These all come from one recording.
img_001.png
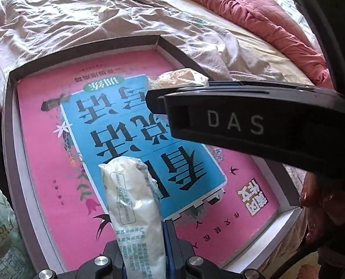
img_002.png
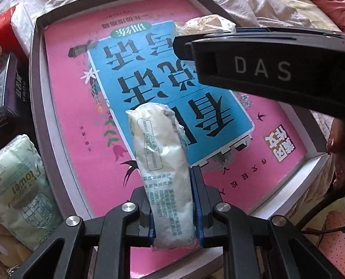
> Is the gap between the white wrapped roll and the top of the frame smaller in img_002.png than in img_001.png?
yes
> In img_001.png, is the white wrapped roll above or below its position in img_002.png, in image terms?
below
